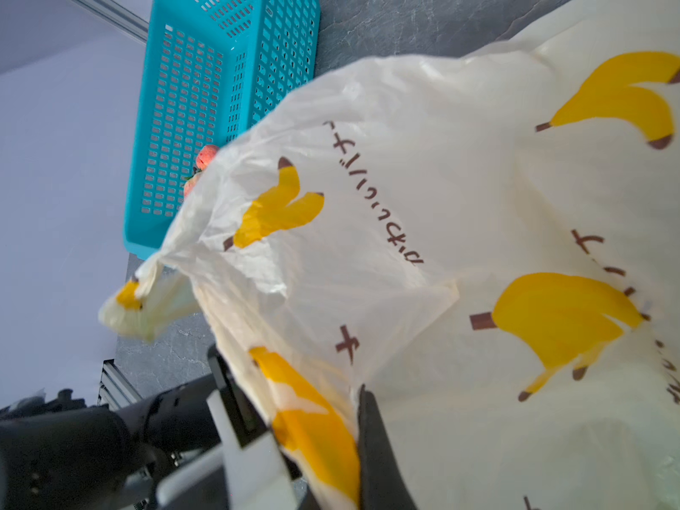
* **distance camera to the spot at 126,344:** 65 centimeters
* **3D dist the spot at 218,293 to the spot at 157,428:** 14 centimeters
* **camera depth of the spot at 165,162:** 42 centimeters
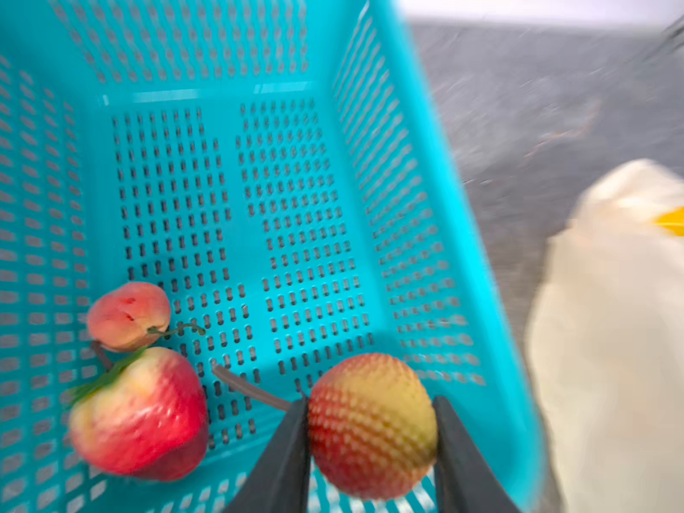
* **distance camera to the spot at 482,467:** 6 centimeters
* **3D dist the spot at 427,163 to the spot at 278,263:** 14 centimeters
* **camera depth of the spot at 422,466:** 8 centimeters
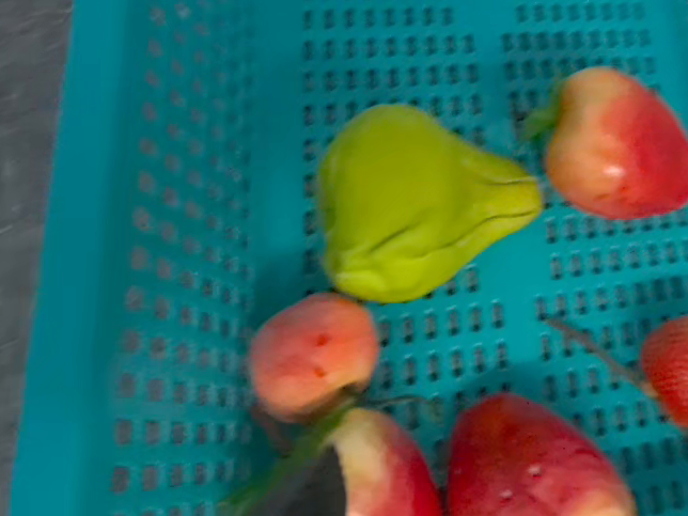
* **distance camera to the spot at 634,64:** 34 centimeters
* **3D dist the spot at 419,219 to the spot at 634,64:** 15 centimeters
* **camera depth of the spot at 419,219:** 27 centimeters
